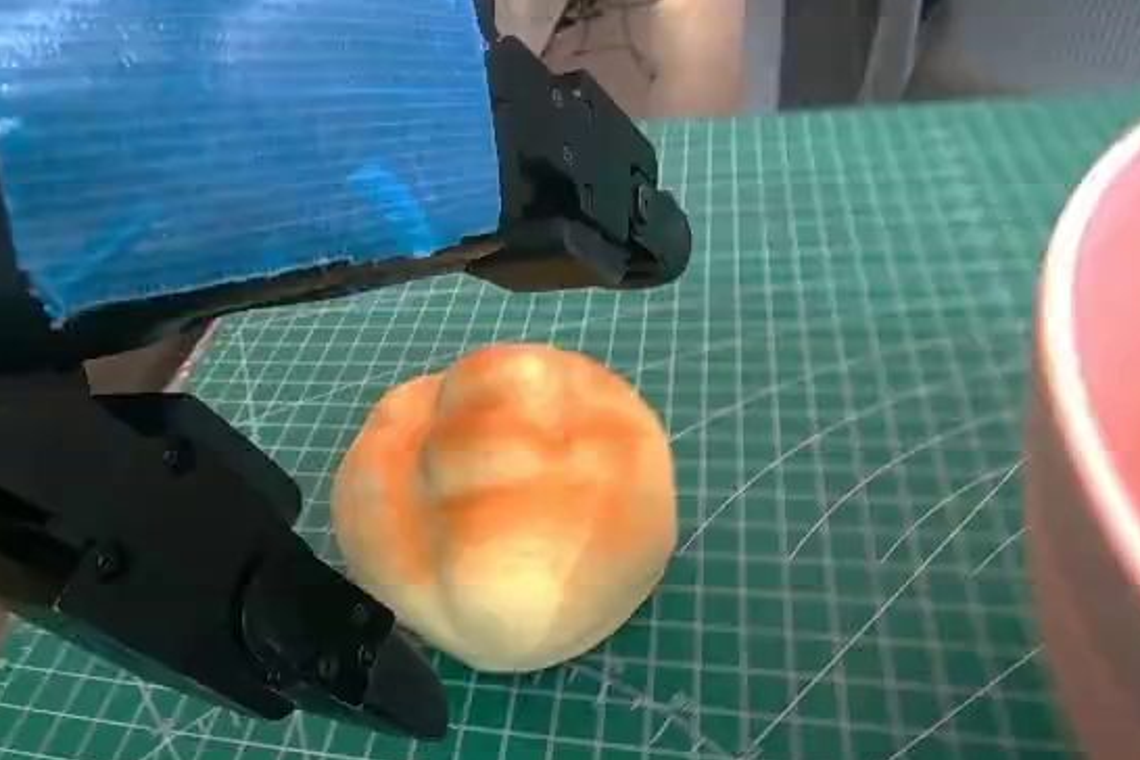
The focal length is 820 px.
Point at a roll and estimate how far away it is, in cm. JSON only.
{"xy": [508, 502], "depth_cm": 16.3}
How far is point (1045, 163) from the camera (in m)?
0.294
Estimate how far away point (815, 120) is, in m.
0.344
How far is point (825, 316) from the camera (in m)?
0.253
